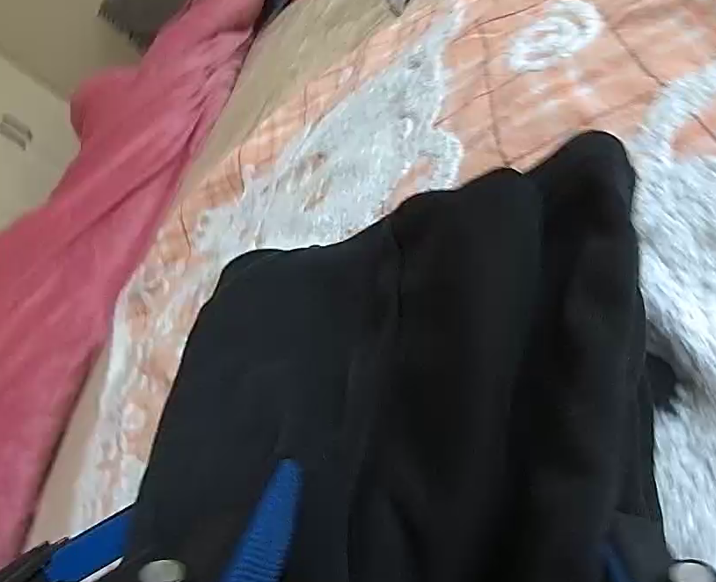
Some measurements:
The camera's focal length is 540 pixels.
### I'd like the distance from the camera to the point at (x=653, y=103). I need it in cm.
19.1

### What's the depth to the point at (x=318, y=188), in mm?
394

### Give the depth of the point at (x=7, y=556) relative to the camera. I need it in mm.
653

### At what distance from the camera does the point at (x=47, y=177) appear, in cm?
239.4

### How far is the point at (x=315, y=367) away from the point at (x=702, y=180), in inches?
5.9

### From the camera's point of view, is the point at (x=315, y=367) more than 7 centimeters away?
Yes

